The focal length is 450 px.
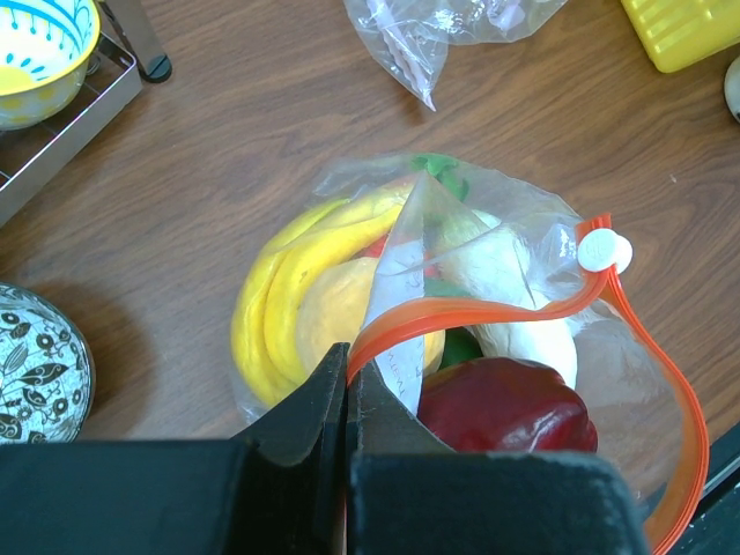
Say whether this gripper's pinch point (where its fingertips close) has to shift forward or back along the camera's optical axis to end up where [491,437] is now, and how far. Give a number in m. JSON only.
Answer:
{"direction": "forward", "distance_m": 0.028}

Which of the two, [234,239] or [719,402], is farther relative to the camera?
[719,402]

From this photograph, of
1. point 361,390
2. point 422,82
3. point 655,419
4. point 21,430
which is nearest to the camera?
point 361,390

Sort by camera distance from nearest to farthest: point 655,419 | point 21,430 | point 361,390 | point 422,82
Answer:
1. point 361,390
2. point 21,430
3. point 422,82
4. point 655,419

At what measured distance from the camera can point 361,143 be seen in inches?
13.38

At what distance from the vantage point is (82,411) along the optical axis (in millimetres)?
237

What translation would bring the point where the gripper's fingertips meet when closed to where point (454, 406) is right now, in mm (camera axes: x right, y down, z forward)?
(40, 27, 37)

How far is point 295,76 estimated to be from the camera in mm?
336

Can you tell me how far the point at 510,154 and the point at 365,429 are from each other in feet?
1.078

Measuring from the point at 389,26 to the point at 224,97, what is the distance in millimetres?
130

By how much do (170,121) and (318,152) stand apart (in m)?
0.105

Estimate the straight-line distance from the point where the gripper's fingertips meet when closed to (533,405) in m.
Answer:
0.081

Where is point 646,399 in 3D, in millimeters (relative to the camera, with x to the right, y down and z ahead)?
(220, 96, 364)

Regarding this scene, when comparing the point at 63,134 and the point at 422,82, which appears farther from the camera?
the point at 422,82

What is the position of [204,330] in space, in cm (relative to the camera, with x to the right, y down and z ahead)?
(-11.8, 3.3, 30.5)

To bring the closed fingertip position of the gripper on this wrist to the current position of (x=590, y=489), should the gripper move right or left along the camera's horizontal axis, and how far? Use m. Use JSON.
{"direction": "right", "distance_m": 0.023}

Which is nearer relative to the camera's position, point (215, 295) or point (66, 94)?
point (66, 94)

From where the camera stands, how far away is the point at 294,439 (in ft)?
0.247

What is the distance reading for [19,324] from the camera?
268mm

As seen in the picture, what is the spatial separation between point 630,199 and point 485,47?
17.7 centimetres

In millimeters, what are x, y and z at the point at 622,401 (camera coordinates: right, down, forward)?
(198, 97, 360)

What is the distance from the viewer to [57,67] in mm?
270

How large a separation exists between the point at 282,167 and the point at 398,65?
0.371 feet

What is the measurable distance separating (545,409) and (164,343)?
0.241 m

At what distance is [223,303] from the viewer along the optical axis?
30.9 cm

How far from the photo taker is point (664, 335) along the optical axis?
0.373 m

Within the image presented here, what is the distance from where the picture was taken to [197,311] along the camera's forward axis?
1.001 feet
